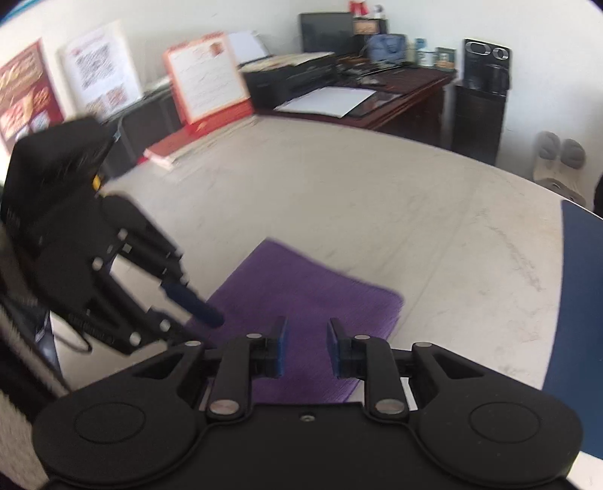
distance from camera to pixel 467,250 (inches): 11.1
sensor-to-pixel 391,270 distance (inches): 11.1
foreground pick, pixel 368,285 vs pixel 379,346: pixel 379,346
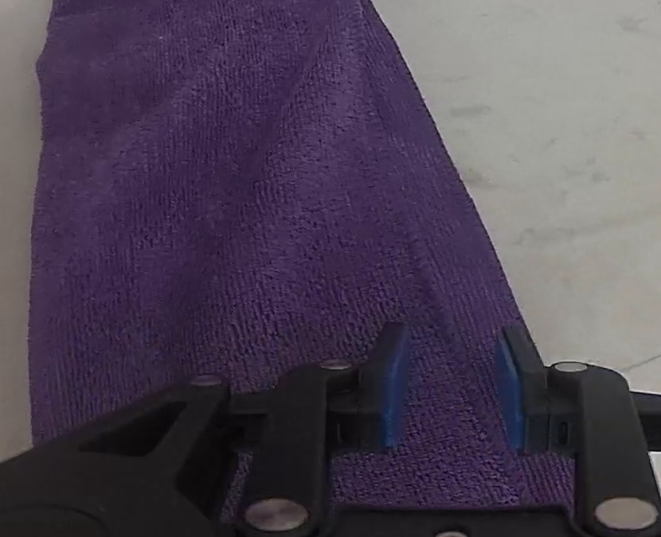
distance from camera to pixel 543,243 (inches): 7.6
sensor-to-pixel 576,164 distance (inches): 8.0
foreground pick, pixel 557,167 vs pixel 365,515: pixel 365,515
